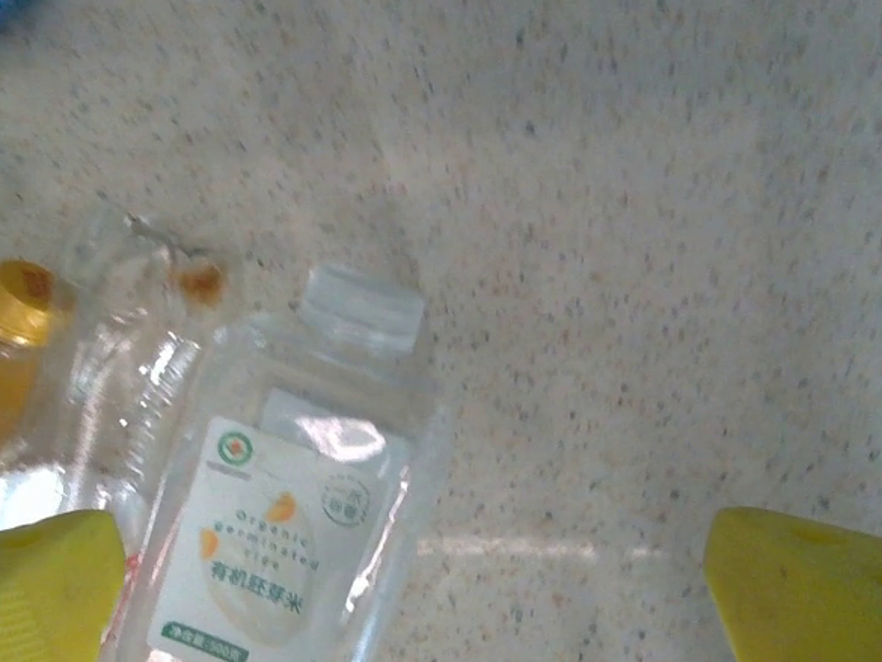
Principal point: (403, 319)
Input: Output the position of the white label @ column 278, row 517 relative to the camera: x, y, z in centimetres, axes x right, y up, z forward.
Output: [-4.0, -6.3, 18.8]
